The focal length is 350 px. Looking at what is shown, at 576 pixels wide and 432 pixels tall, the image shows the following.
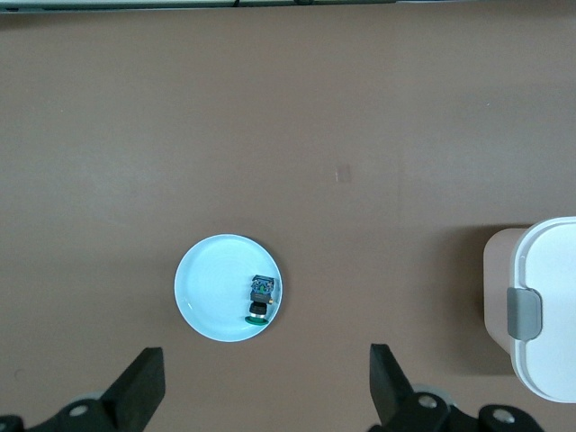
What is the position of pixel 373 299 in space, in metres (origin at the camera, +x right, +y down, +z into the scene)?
(0.140, 0.135, 0.594)

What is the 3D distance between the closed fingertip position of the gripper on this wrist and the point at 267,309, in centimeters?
43.6

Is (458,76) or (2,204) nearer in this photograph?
(458,76)

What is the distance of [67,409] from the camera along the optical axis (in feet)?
0.34

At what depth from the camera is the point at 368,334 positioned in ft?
1.96

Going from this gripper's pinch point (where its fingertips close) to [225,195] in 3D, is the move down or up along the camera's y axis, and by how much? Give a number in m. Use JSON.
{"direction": "up", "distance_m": 0.104}

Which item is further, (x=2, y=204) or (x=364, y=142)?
(x=2, y=204)

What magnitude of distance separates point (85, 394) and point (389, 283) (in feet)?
1.91

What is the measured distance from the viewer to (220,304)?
60.5 cm

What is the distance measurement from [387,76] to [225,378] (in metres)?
0.59

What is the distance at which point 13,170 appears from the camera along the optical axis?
2.033 ft

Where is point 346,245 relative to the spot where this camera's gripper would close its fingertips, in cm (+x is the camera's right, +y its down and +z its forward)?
(10.5, -1.9, 42.8)

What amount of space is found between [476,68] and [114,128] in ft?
2.04

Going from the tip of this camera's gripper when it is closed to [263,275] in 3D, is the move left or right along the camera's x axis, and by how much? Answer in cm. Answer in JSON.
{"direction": "left", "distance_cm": 3.7}

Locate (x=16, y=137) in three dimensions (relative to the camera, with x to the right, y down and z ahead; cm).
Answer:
(-49.0, -14.8, 61.7)

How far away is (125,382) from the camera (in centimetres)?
12.0

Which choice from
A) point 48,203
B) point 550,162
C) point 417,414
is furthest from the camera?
point 48,203

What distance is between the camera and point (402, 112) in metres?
0.58

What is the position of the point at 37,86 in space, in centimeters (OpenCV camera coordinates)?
(-44.9, -23.5, 61.2)

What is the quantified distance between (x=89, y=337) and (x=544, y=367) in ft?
2.32

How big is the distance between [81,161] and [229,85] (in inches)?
11.60

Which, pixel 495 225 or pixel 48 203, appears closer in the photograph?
pixel 495 225

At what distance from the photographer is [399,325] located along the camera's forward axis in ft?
1.95

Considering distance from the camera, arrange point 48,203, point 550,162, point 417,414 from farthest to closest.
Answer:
point 48,203 → point 550,162 → point 417,414

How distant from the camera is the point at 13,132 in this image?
0.62m

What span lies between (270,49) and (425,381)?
62.3 cm

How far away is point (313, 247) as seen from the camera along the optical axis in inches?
23.44
